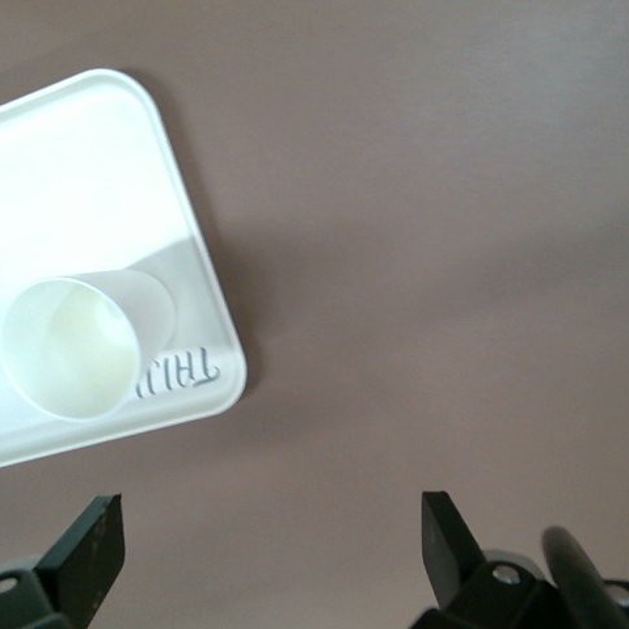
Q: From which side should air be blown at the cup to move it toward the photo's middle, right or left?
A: left
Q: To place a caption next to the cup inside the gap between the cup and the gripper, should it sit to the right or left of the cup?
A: right
